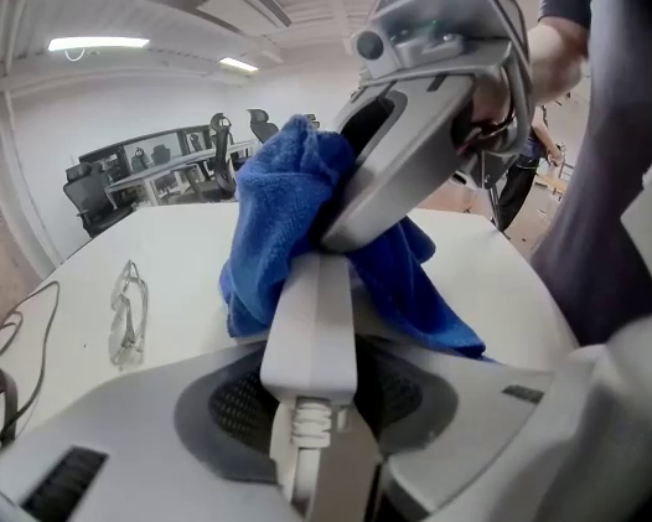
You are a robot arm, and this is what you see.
Using depth, how far is the blue cloth at pixel <279, 211> from the white power strip at pixel <312, 309>, in inches?

1.8 in

Which is the far one, point <195, 113> or the white power strip at pixel <312, 309>?

Point <195, 113>

Find the depth of the blue cloth at pixel <279, 211>. Answer in inches.

2.7 in

